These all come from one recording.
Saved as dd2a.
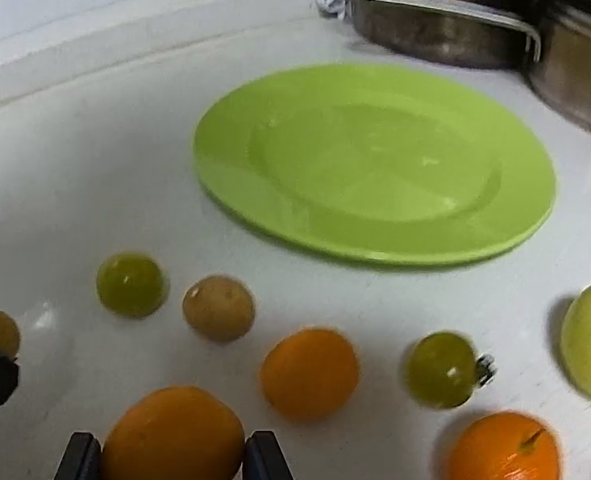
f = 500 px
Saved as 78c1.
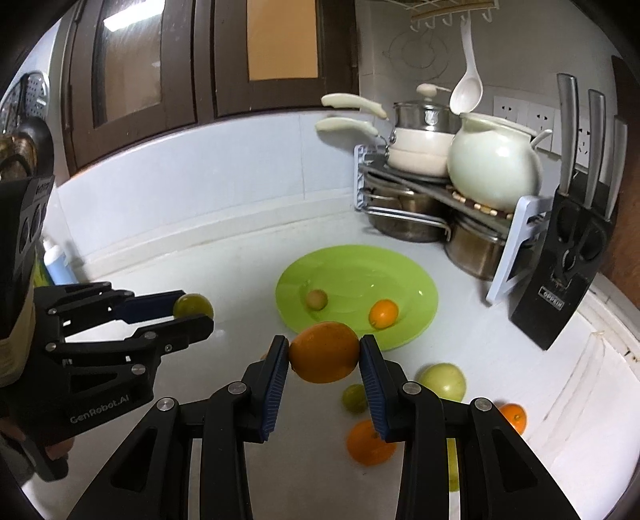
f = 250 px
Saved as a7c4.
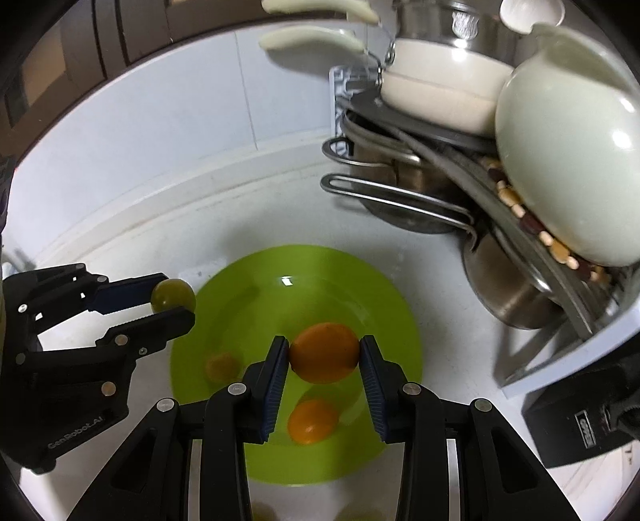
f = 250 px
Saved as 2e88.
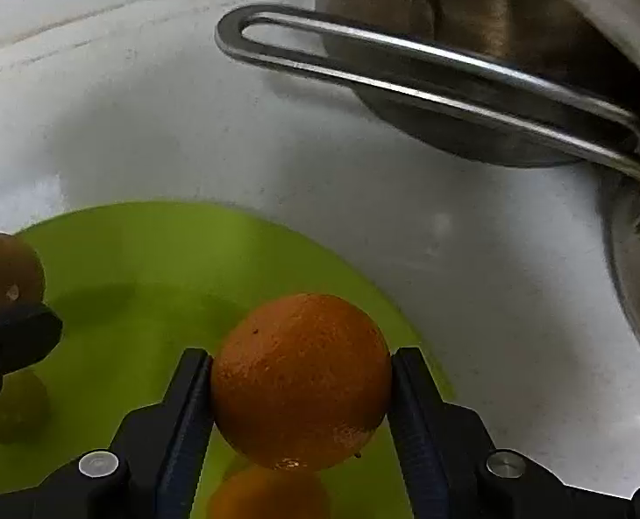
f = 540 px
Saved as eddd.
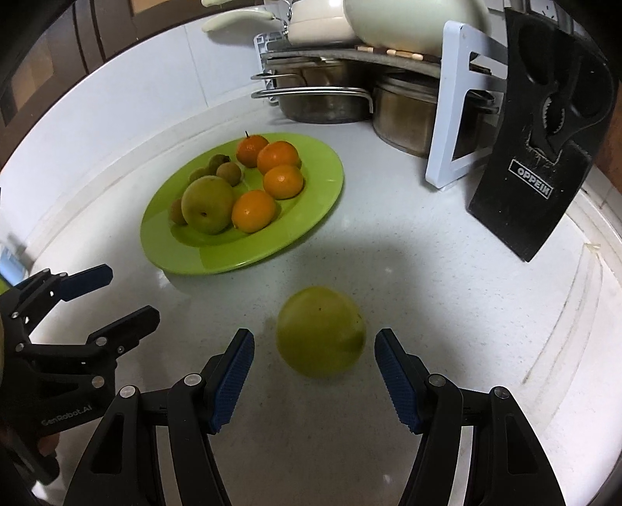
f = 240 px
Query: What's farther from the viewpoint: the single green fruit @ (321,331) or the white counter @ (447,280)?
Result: the white counter
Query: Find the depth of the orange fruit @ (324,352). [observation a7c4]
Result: 4.3 in
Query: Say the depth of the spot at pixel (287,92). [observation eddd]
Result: 10.1 in
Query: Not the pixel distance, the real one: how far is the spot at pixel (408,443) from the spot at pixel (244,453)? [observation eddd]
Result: 3.8 in
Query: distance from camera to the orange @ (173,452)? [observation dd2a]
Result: 4.1 in
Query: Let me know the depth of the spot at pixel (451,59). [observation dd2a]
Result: 17.2 in
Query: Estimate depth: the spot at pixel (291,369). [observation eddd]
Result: 5.4 in
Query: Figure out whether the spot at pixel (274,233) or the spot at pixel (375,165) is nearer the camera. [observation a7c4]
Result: the spot at pixel (375,165)
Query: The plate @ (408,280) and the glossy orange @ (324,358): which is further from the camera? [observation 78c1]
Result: the plate
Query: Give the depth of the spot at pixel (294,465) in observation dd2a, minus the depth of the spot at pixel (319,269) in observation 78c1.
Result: -8.8 in
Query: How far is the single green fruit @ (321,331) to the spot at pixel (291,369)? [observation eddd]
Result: 1.9 in
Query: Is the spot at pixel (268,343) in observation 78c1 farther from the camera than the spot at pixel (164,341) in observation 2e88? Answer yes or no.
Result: yes
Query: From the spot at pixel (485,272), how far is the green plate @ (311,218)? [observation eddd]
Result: 5.8 in
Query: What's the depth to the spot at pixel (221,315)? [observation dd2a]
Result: 7.5 in
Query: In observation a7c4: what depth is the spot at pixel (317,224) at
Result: 12.0 in
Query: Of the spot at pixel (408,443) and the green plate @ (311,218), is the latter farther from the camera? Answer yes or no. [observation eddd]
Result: yes
